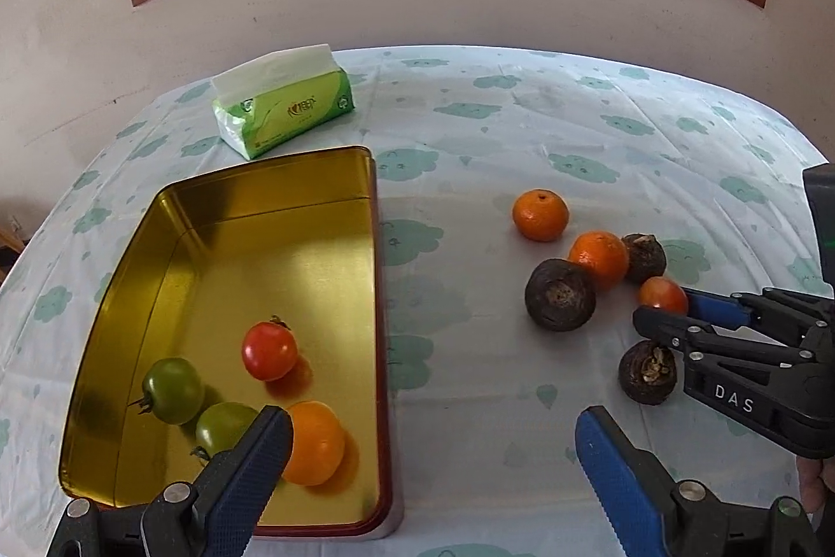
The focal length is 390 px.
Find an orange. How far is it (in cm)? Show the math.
Position in the image: (540, 216)
Endpoints: (514, 202), (565, 227)
Size in pixels = sqrt((565 - 514)^2 + (227 - 202)^2) = 57 px
Actual size ≈ 3.8 cm
Distance = focal length * actual size / size in pixels = 390 * 3.8 / 57 = 26.0 cm
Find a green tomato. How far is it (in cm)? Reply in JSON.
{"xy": [222, 423], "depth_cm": 15.4}
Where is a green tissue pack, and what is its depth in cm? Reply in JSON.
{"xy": [272, 98], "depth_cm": 32.1}
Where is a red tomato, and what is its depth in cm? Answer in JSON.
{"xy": [268, 345], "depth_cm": 18.8}
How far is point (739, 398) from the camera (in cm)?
11.6
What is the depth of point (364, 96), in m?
0.418
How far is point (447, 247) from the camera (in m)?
0.262
